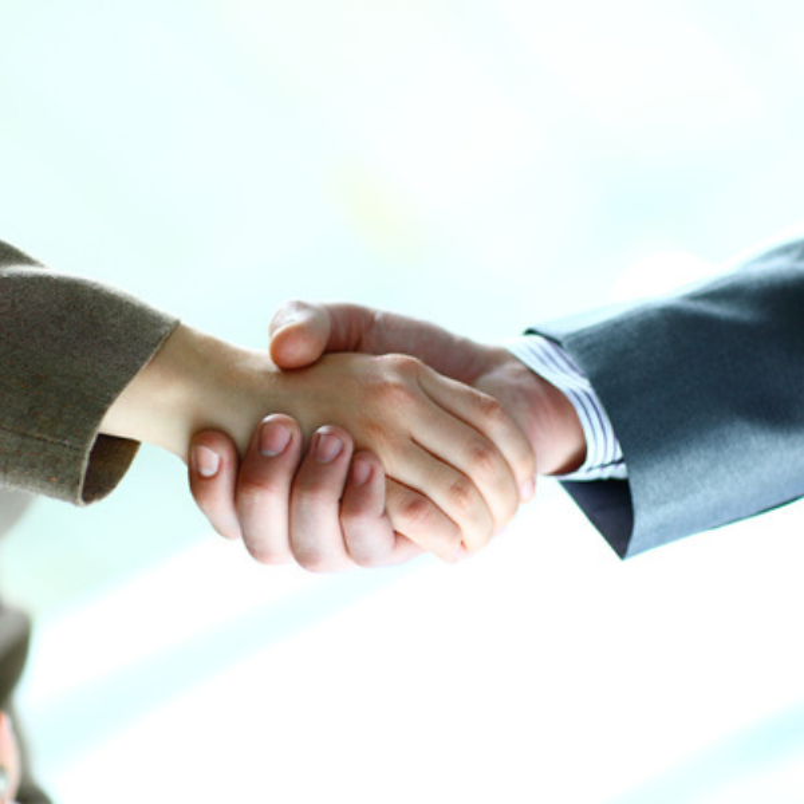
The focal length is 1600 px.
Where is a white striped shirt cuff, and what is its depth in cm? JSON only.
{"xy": [582, 404], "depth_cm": 69.9}
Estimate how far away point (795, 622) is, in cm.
89.7
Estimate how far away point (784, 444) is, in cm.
69.2
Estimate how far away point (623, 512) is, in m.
0.692
